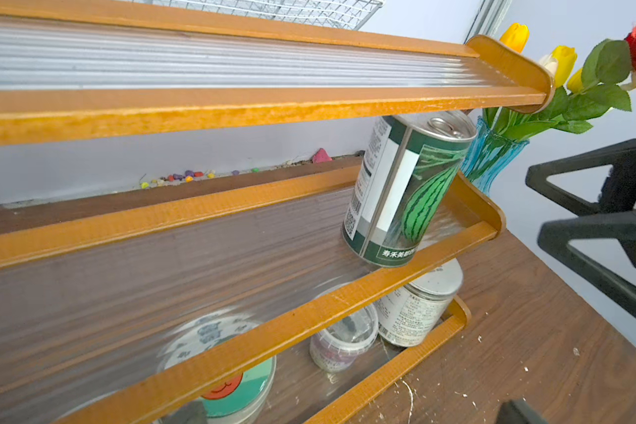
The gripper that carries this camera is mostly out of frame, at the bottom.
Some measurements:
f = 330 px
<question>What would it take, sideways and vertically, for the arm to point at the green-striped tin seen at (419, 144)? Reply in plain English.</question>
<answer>Shift it 5 cm to the right and 3 cm up.</answer>
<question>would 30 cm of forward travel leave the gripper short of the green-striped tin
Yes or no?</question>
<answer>No.</answer>
